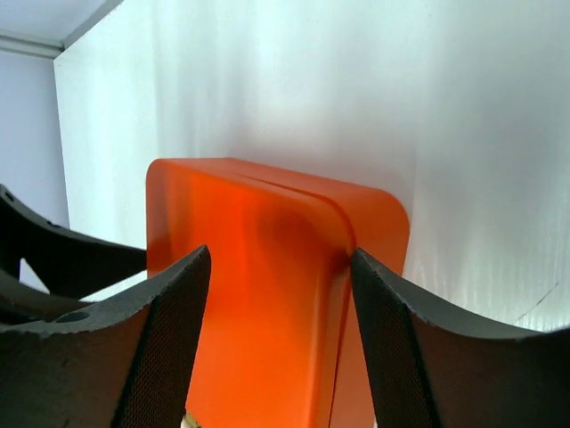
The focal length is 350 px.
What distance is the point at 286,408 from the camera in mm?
169

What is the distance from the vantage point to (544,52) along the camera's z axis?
13.8cm

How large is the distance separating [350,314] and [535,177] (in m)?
0.098

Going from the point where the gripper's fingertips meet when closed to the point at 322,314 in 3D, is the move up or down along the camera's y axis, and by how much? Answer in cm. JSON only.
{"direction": "down", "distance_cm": 2.5}

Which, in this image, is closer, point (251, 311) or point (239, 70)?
point (251, 311)

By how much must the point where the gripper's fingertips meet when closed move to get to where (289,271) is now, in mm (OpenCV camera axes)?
(4, 8, 9)

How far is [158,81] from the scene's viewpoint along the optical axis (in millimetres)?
363

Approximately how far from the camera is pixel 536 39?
0.140m

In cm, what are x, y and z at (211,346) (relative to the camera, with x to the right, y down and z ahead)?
(-4.6, 8.1, 21.3)

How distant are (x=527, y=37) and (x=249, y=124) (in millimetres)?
180

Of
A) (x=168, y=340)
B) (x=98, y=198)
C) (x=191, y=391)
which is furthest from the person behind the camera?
(x=98, y=198)

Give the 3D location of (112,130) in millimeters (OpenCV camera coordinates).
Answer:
(-235, -112, 468)

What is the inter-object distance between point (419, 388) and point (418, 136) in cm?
13.4

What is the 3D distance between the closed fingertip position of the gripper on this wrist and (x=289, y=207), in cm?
2.2

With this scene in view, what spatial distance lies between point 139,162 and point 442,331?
1.363 ft

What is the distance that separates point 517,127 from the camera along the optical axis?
0.484 ft

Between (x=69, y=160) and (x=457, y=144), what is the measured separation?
672 millimetres

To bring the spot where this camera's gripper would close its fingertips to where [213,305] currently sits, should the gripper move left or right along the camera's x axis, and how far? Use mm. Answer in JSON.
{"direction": "left", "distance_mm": 40}

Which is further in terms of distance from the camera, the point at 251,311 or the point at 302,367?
the point at 251,311

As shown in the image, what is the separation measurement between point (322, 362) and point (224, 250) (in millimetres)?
78

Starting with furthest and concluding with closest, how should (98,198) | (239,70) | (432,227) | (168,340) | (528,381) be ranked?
(98,198) → (239,70) → (432,227) → (168,340) → (528,381)

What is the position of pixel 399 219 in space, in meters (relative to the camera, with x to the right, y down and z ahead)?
(0.058, 0.003, 0.180)

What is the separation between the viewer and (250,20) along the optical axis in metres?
0.255

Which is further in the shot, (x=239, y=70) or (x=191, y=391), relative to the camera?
(x=239, y=70)

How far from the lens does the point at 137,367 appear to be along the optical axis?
0.077m

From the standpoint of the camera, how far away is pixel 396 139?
0.186m

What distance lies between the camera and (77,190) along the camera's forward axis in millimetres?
617
